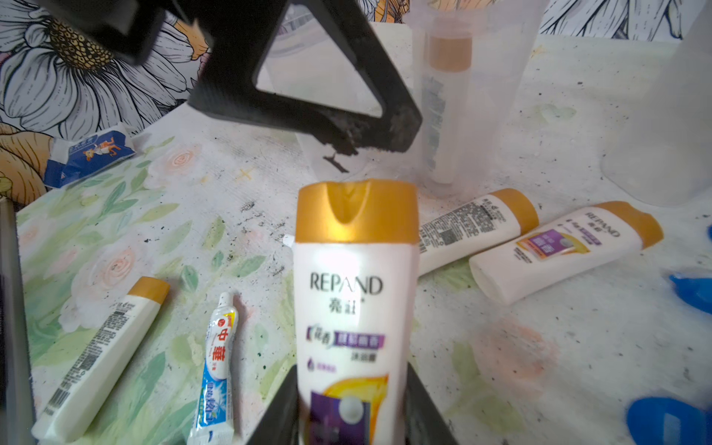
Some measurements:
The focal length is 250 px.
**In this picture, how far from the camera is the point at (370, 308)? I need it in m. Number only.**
0.06

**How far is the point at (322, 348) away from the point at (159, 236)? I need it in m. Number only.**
0.31

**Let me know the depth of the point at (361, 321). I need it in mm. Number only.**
64

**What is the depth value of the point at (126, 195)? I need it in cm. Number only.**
36

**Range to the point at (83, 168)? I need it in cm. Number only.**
40

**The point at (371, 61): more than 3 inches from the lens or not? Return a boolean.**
true

